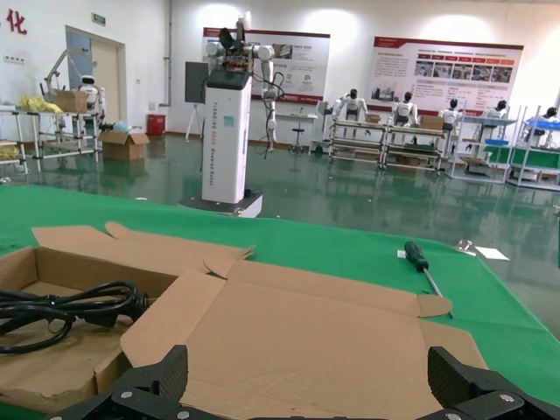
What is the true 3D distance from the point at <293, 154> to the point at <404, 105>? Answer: approximately 206 cm
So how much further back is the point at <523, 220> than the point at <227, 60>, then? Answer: approximately 139 cm
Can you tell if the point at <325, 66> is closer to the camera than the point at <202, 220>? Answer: no
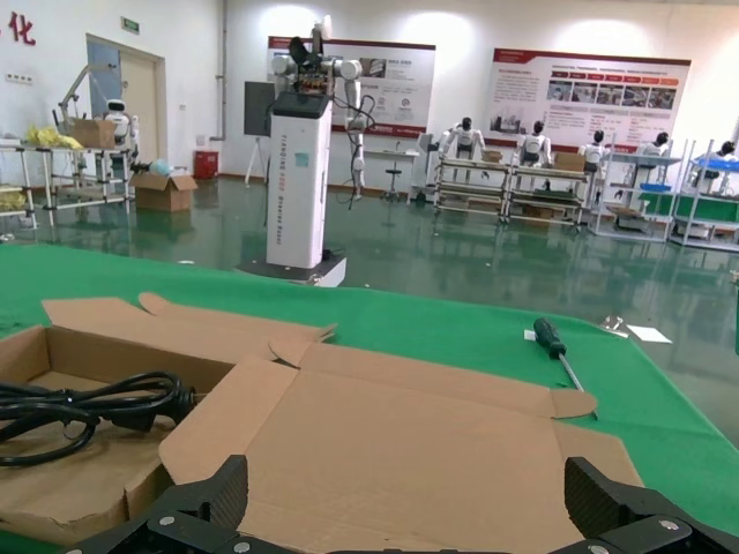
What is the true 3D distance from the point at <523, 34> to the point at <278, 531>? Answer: approximately 681 cm
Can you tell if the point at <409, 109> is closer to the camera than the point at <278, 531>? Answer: no
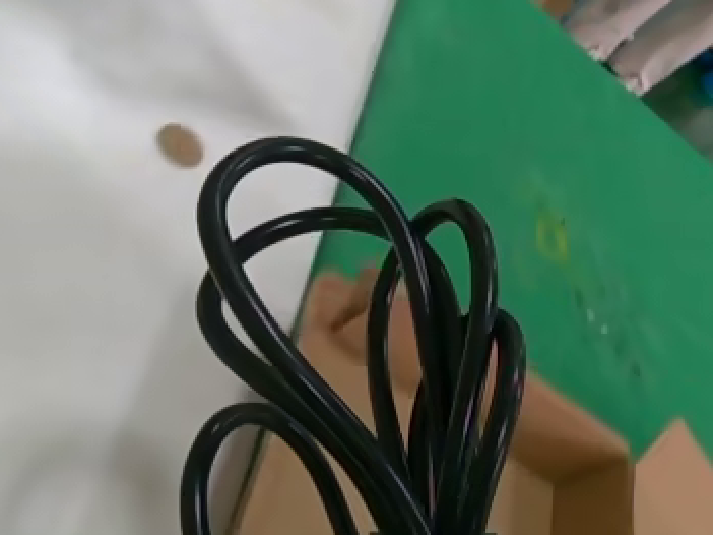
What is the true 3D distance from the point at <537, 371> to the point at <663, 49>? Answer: approximately 229 cm
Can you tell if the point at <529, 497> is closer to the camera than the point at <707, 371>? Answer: yes
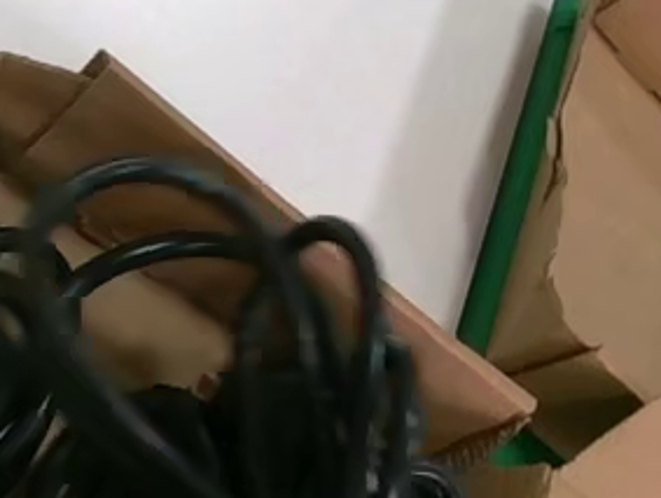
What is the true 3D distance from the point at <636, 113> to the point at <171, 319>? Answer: approximately 31 cm
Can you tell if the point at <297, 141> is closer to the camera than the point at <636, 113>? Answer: yes
